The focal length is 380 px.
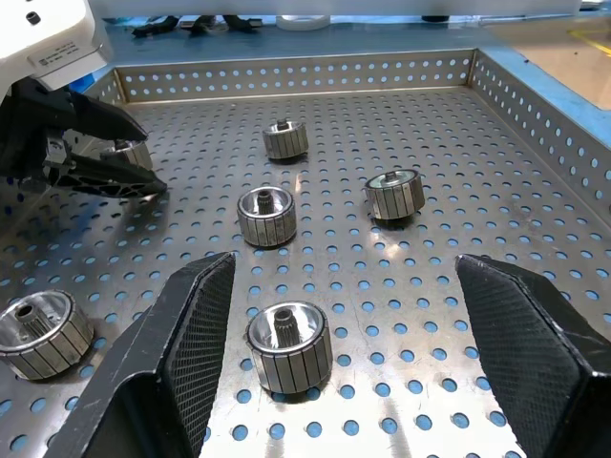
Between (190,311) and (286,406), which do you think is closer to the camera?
(190,311)

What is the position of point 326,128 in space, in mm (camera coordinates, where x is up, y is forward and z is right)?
(96, 355, 23)

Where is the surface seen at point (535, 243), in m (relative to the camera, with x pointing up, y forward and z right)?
(-0.008, 0.219, 0.136)

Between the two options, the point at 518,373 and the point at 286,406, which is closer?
the point at 518,373

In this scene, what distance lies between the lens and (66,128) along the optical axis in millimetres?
226

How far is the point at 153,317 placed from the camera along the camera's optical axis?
0.07 metres

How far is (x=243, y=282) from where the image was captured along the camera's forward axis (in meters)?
0.21

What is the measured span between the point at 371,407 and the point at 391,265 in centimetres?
8.4

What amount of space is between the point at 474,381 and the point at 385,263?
0.253 feet

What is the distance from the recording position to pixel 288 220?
0.22 meters

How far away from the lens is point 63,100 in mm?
219

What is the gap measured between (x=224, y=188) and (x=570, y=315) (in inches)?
9.78

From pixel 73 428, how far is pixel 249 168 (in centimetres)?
26.5

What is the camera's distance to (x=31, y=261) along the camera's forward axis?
0.23 m

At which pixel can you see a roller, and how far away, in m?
[289,348], 0.150 m

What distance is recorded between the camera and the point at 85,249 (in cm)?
23.7

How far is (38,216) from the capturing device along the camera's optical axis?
26.8 cm

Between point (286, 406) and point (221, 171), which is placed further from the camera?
point (221, 171)
